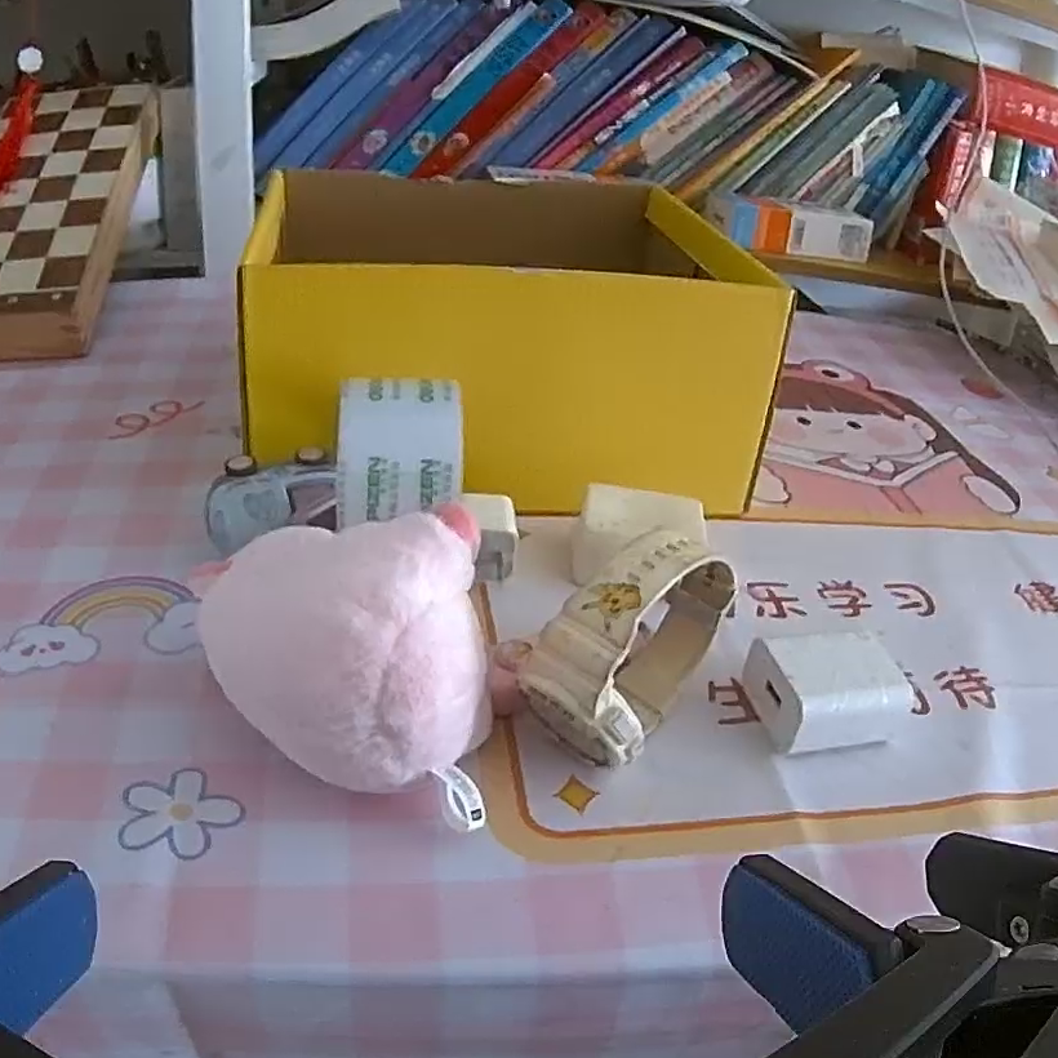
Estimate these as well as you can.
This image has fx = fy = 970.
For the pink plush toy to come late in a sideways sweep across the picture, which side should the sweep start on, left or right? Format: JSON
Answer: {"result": "right"}
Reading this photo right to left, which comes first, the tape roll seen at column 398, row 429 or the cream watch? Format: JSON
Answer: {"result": "the cream watch"}
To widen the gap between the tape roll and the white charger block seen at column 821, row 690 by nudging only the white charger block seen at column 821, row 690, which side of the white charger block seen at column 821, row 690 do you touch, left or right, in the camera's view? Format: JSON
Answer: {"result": "left"}
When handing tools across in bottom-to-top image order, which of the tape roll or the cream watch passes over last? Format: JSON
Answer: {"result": "the tape roll"}
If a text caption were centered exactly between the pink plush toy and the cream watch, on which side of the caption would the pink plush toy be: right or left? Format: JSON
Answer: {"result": "left"}
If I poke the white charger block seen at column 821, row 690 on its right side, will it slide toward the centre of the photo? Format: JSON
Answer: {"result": "yes"}
